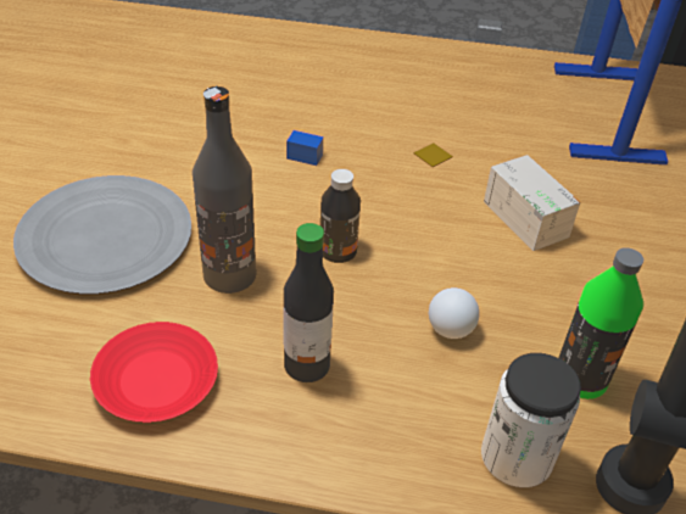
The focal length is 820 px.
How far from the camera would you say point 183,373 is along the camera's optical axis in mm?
1034

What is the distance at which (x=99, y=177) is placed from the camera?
1.29 m

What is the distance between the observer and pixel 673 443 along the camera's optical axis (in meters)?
0.84

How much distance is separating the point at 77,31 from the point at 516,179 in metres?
0.95

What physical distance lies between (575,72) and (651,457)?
36.07 inches

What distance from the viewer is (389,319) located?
1121 mm

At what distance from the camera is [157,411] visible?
98.5 centimetres

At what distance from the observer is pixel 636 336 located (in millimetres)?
1119

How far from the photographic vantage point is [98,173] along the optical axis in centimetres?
131.8

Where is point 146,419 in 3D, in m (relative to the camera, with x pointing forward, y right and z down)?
(0.958, -0.231, 0.191)

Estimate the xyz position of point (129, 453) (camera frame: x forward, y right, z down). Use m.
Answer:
(0.951, -0.249, 0.230)

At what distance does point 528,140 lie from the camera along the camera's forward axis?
143.4 centimetres

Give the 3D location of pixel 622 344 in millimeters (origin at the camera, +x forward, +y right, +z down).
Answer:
(971, 327, 102)

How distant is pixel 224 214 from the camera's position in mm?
1041

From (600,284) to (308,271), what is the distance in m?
0.33
